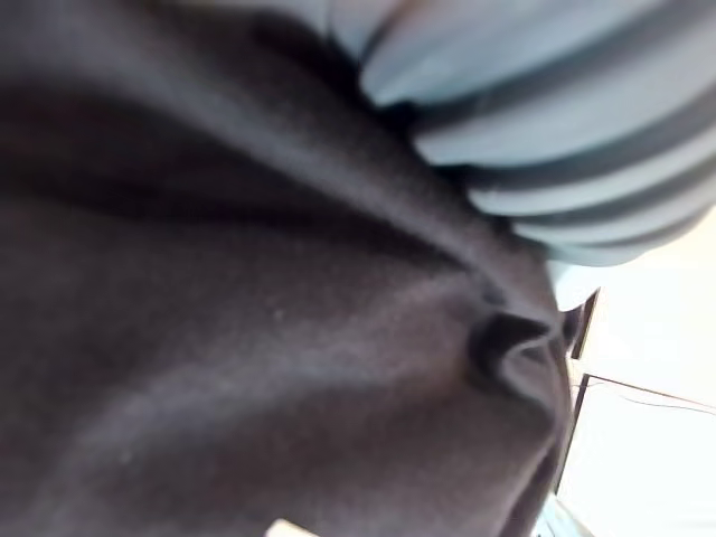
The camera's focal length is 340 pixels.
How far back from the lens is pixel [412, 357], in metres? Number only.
0.070

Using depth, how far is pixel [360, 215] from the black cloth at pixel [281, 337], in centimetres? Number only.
2.6

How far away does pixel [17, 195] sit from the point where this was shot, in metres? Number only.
0.051

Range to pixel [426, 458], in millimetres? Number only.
68

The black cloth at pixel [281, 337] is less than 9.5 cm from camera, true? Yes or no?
Yes

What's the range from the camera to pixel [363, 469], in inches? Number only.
2.5

